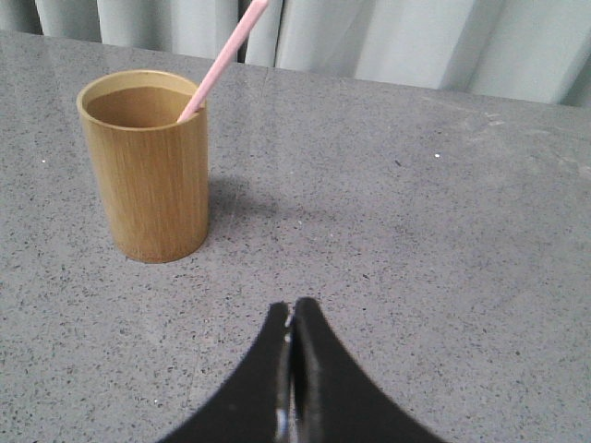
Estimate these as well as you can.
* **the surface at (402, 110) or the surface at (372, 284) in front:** the surface at (372, 284)
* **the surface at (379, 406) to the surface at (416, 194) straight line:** 0.424 m
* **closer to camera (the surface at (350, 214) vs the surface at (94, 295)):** the surface at (94, 295)
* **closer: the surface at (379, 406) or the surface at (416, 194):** the surface at (379, 406)
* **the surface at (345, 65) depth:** 0.669 m
